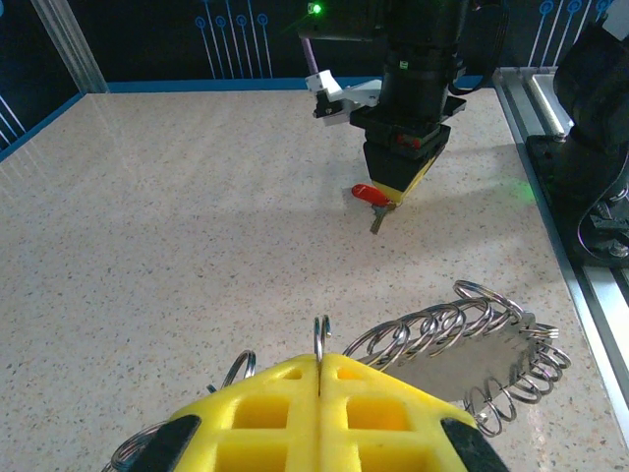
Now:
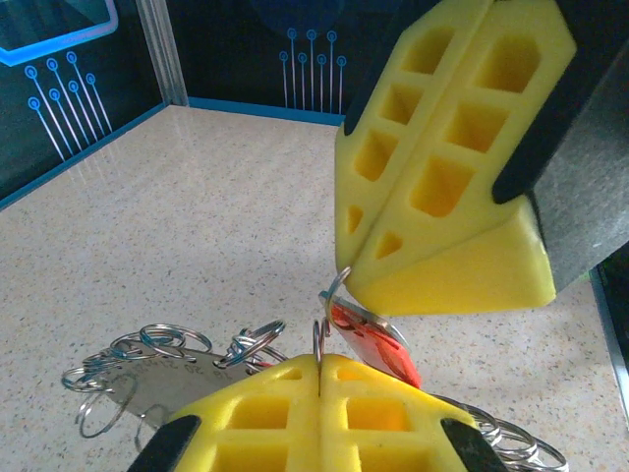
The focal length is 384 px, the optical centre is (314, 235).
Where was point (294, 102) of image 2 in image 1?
[221, 72]
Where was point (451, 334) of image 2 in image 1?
[409, 280]
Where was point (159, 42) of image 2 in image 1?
[59, 24]
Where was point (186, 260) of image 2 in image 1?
[125, 254]
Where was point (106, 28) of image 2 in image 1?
out of view
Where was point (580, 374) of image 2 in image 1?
[536, 295]
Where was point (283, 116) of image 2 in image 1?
[212, 88]
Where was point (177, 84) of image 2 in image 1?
[91, 70]
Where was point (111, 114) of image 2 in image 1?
[21, 113]
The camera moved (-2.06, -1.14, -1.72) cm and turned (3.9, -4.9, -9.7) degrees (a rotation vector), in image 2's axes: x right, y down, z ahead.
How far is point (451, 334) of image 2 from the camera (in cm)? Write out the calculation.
Match in image 1: (409, 280)
Lens distortion: small
Corrected for the turn = (409, 280) rotated by (-3.9, 4.9, 9.7) degrees = (434, 327)
Disparity in x = 434 − 451 = -17 px
Pixels from centre = 434 − 314 = 120 px
Depth = (focal length × move right − pixels from centre × move ahead) ÷ disparity = (384 × (-2.06) − 120 × (-1.72)) ÷ (-17) = (-791.04 − (-206.4)) ÷ (-17) = -584.64 ÷ (-17) = 34.4 cm
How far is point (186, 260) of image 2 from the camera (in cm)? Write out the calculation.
Match in image 1: (125, 254)
Lens distortion: small
Corrected for the turn = (125, 254) rotated by (-3.9, 4.9, 9.7) degrees = (161, 251)
Disparity in x = 161 − 186 = -25 px
Pixels from centre = 161 − 314 = -153 px
Depth = (focal length × move right − pixels from centre × move ahead) ÷ disparity = (384 × (-2.06) − (-153) × (-1.72)) ÷ (-25) = (-791.04 − 263.16) ÷ (-25) = -1054.2 ÷ (-25) = 42.2 cm
